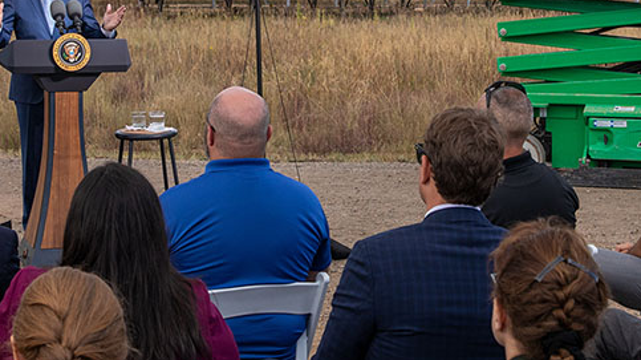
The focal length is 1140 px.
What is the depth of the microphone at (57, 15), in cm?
598.0
